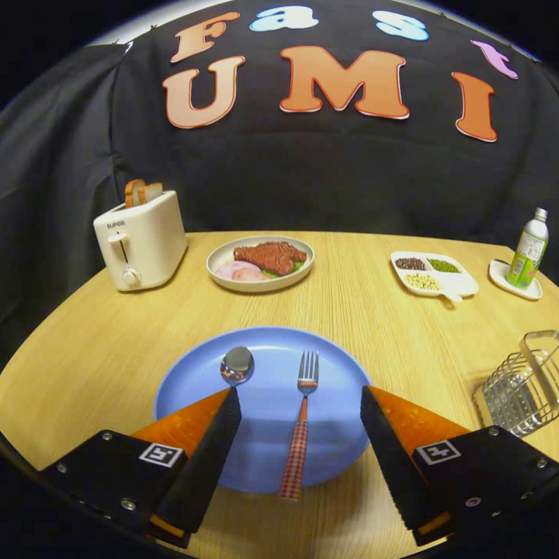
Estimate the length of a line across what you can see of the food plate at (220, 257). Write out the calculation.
Real size ~ 20.8 cm
Edge pixels: (206, 263), (313, 263)
Apparent size = 313 - 206 = 107 px
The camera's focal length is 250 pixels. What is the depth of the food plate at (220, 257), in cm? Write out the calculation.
Distance from the camera = focal length * real size / apparent size = 250 * 20.8 / 107 = 48.6 cm
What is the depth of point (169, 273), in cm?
43.6
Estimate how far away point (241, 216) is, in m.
0.762
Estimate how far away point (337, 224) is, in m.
0.733
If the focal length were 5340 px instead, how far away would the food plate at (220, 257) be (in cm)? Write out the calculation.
Distance from the camera = focal length * real size / apparent size = 5340 * 20.8 / 107 = 1038.1 cm
